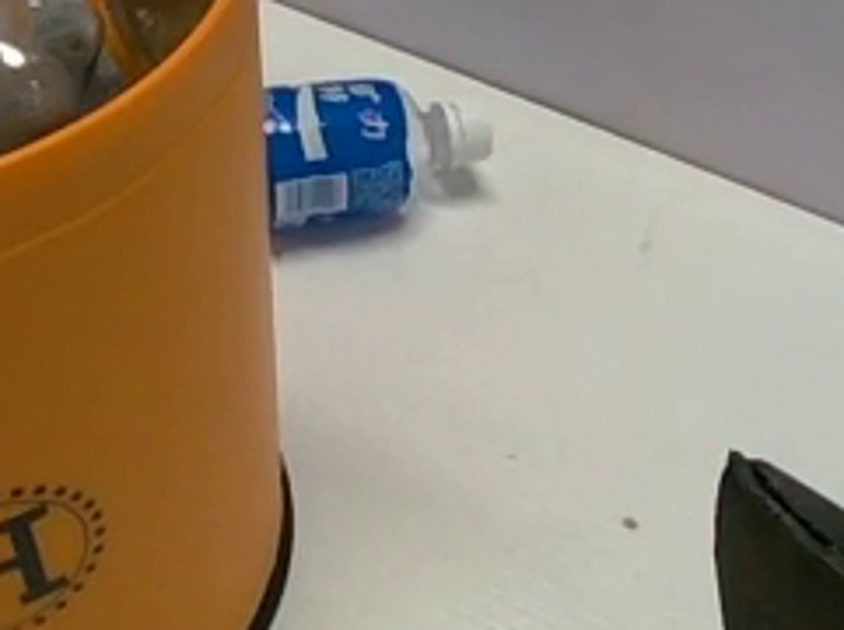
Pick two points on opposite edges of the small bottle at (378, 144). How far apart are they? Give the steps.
Real size ≈ 6.0 cm
Endpoints: (374, 81), (384, 214)
Apparent size = √((384 - 374)² + (214 - 81)²) = 133 px
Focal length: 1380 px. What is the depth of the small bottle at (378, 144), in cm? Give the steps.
Depth = focal length · real size / apparent size = 1380 · 6.0 / 133 = 62.3 cm
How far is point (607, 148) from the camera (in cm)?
70.0
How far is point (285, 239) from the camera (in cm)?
64.6
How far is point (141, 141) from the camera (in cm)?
30.7
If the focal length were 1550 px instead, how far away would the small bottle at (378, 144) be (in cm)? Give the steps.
Depth = focal length · real size / apparent size = 1550 · 6.0 / 133 = 69.9 cm
